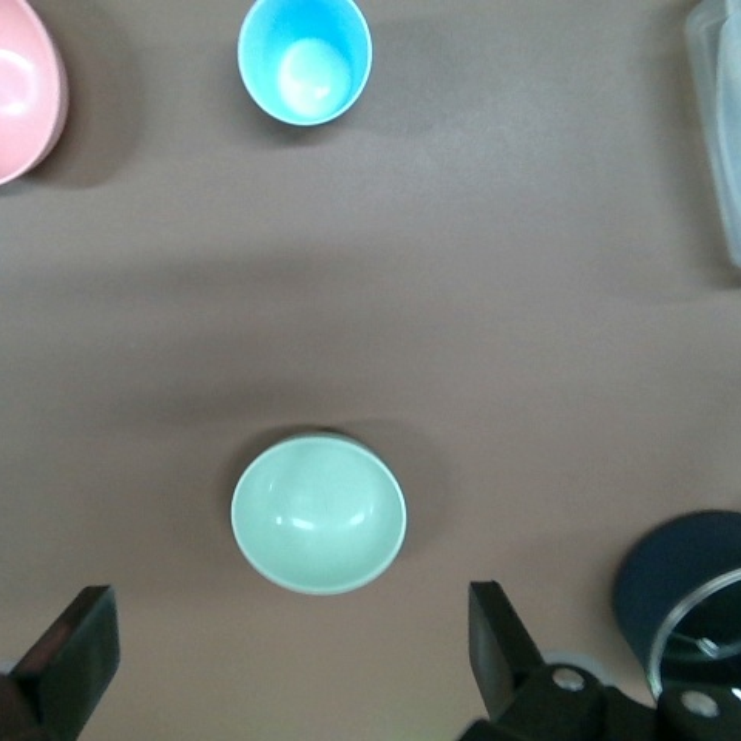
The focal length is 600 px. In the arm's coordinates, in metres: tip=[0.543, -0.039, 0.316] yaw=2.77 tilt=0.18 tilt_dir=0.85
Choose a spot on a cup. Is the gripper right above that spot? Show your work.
Cup: pixel (304, 50)
Going straight down, the gripper lands at: (340, 337)
Offset right in the image: about -0.023 m
Offset up in the image: about 0.202 m
Image right, in the arm's axes = (cos(yaw), sin(yaw)) = (cos(2.77), sin(2.77)) = (-0.932, 0.363)
Image up, in the arm's axes = (-sin(yaw), cos(yaw)) = (-0.363, -0.932)
Move = offset right * image right + offset up * image up = -0.023 * (-0.932, 0.363) + 0.202 * (-0.363, -0.932) = (-0.052, -0.197) m
Goal = tip + move = (0.543, -0.039) + (-0.052, -0.197) = (0.491, -0.236) m
Distance to move = sqrt((-0.052)^2 + (-0.197)^2) = 0.204 m
Lined up (within 0.02 m)? 0.204 >= 0.02, so no
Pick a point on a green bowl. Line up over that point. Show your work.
Green bowl: pixel (318, 508)
Going straight down, the gripper lands at: (340, 337)
Offset right in the image: about -0.018 m
Offset up in the image: about -0.147 m
Image right, in the arm's axes = (cos(yaw), sin(yaw)) = (cos(2.77), sin(2.77)) = (-0.932, 0.363)
Image up, in the arm's axes = (-sin(yaw), cos(yaw)) = (-0.363, -0.932)
Move = offset right * image right + offset up * image up = -0.018 * (-0.932, 0.363) + (-0.147) * (-0.363, -0.932) = (0.070, 0.130) m
Goal = tip + move = (0.543, -0.039) + (0.070, 0.130) = (0.613, 0.091) m
Distance to move = sqrt(0.070^2 + 0.130^2) = 0.148 m
Lined up before the move (within 0.02 m)? 0.148 >= 0.02, so no
